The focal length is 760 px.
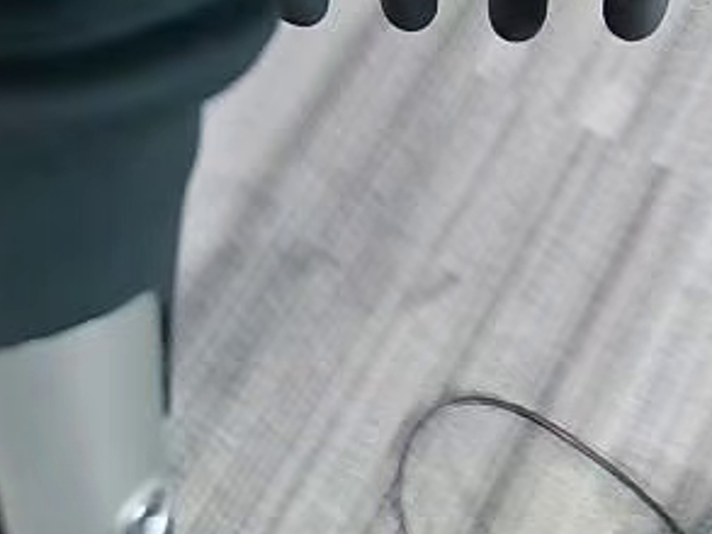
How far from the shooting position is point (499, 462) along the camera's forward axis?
1.910 feet

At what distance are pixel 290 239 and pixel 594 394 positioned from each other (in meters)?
0.270

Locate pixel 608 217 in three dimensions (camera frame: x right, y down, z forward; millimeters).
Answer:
(202, -40, 597)

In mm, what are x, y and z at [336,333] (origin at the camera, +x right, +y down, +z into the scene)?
(-15, 51, 618)

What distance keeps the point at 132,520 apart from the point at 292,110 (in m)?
0.598

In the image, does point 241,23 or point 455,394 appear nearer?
point 241,23

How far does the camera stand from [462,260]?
24.06 inches

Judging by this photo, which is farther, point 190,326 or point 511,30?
point 190,326

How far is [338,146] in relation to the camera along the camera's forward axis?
64.5 centimetres

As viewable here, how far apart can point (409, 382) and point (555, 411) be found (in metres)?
0.114

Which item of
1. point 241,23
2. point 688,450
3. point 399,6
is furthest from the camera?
point 688,450

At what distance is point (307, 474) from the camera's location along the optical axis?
60.4 cm

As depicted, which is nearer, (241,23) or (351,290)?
(241,23)

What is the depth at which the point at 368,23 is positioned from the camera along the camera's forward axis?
66.1cm

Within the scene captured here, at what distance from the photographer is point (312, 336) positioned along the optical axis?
620mm

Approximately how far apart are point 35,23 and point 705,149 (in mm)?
626

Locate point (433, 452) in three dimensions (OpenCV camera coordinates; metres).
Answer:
(0.059, 0.139, 0.591)

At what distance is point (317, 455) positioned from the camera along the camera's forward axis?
1.985 feet

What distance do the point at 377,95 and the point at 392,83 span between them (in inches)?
0.65

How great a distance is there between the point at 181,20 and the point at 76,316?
2.5 centimetres

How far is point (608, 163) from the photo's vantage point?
0.604m

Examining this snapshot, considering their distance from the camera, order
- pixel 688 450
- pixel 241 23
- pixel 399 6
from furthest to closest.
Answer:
1. pixel 688 450
2. pixel 399 6
3. pixel 241 23

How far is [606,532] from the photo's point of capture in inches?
22.14
